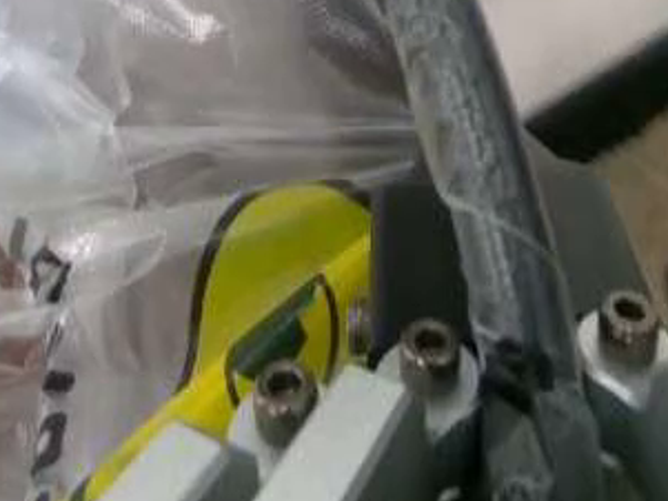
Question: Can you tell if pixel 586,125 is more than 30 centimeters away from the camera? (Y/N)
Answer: Y

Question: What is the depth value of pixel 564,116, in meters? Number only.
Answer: 0.454

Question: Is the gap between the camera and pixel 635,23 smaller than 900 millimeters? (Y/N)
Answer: Y

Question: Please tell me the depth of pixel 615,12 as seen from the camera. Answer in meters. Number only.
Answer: 0.414

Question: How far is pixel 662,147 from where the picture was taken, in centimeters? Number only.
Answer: 44.9

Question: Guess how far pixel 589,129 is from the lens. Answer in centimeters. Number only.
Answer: 45.9

